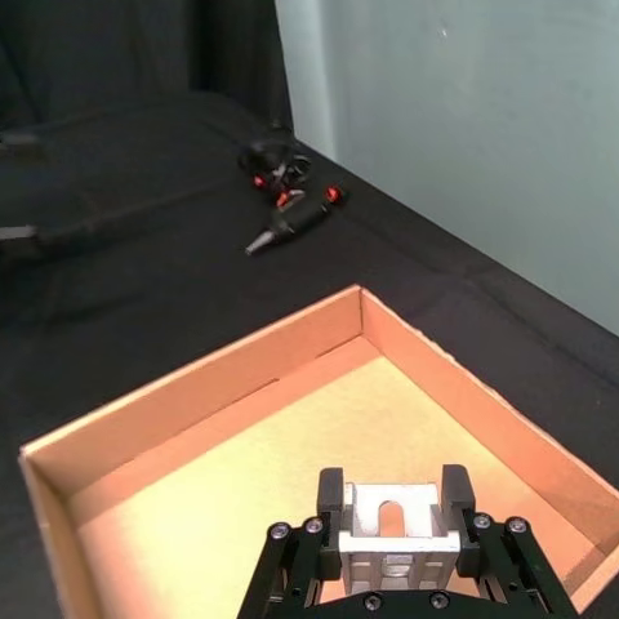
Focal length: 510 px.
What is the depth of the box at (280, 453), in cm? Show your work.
Real size ≈ 25.0 cm
Opposite edges: (21, 459), (560, 447)
Size in the image = sqrt((560 - 21)^2 + (459 - 447)^2) = 539 px
Distance = focal length * real size / size in the image = 510 * 25.0 / 539 = 23.7 cm
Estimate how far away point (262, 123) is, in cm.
62.8
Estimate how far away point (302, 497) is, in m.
0.26
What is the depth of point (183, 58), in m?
0.76
